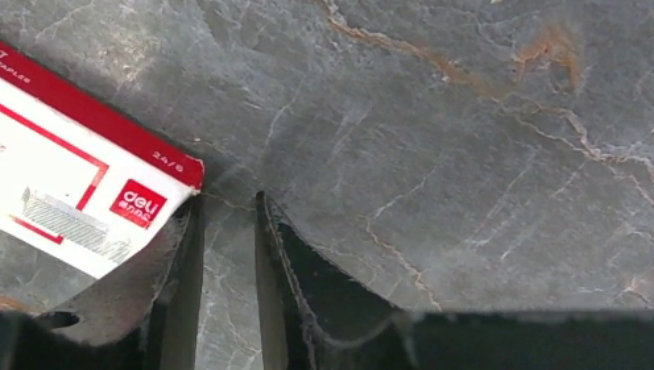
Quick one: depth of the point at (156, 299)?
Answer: 8.0 centimetres
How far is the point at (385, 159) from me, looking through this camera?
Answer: 15.0 centimetres
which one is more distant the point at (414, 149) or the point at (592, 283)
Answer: The point at (592, 283)
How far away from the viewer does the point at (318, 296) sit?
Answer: 8.5 centimetres
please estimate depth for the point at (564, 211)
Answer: 16.6 centimetres
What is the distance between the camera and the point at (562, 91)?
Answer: 14.7 centimetres
